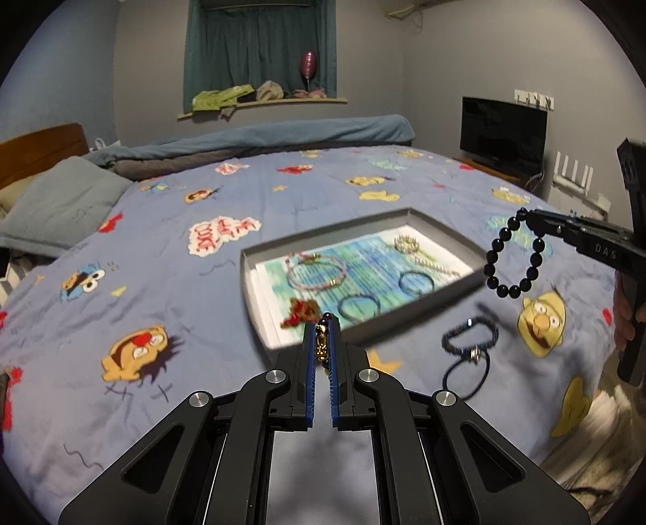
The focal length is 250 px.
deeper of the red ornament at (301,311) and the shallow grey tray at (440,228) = shallow grey tray
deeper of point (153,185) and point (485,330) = point (153,185)
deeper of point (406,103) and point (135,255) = point (406,103)
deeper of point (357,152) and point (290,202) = point (357,152)
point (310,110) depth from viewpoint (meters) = 2.072
